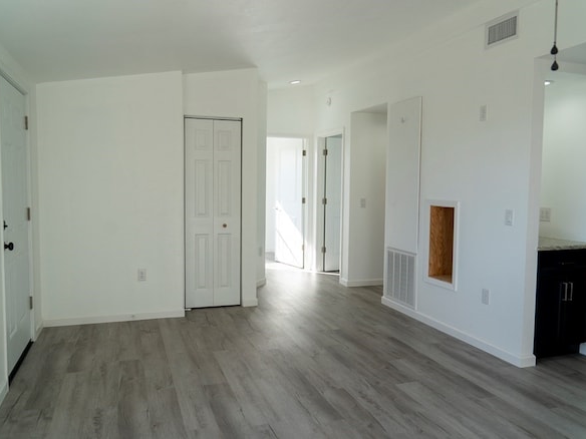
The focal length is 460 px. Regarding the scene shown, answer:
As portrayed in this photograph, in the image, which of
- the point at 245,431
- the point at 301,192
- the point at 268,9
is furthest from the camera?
the point at 301,192

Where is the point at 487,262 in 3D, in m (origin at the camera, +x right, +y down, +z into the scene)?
(1.61, 0.35, 3.84)

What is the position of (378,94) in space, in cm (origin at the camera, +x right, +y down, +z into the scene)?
(100, -145, 539)

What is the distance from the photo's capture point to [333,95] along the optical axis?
6.53 m

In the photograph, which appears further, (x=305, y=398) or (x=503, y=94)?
(x=503, y=94)

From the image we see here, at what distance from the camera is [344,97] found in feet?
20.4

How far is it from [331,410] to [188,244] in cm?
276

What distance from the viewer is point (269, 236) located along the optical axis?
953cm

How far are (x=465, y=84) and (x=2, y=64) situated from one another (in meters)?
3.55

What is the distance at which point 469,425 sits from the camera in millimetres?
2631

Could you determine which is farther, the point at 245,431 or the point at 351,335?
the point at 351,335

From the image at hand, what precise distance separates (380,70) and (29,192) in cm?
383

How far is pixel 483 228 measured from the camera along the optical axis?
3865 mm

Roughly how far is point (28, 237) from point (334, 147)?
450 cm

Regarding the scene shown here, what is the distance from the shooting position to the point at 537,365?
3.55m

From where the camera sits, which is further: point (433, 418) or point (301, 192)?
point (301, 192)

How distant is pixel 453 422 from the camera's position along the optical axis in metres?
2.67

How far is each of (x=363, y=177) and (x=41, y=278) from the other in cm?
396

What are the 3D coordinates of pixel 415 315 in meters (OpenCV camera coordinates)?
(1.27, 0.99, 4.77)

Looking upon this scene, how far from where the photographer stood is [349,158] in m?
6.16

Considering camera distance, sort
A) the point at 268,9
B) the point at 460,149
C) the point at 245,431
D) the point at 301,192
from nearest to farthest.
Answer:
the point at 245,431
the point at 268,9
the point at 460,149
the point at 301,192

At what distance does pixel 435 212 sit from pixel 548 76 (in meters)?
1.53

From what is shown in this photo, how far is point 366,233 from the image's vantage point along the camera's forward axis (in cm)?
627
